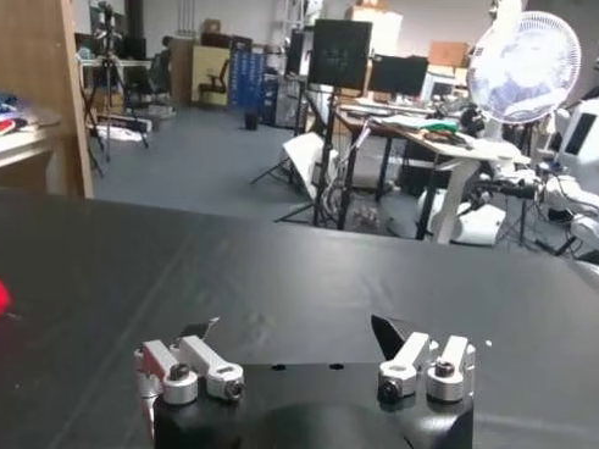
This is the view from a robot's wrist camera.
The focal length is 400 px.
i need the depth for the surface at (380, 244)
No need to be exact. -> Around 0.61 m
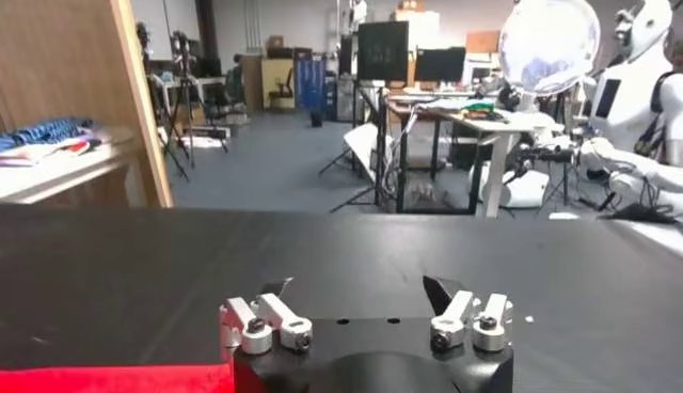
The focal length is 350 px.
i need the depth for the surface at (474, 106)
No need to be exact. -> Around 1.65 m
